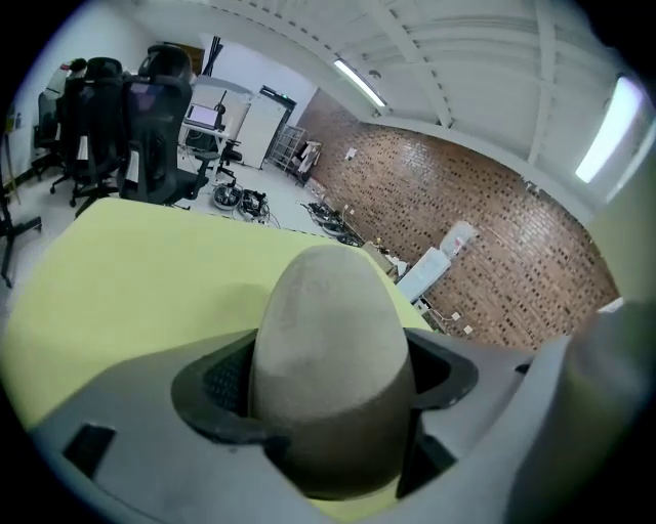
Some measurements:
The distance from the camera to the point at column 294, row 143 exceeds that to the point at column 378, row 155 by 8.1 ft.
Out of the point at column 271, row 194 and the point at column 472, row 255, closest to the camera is the point at column 472, row 255.
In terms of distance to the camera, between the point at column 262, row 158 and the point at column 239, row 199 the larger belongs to the point at column 262, row 158.
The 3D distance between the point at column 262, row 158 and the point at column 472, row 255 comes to 16.4 ft.
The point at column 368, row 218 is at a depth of 9.7 ft.
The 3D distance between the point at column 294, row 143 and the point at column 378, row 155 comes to 13.9 ft.
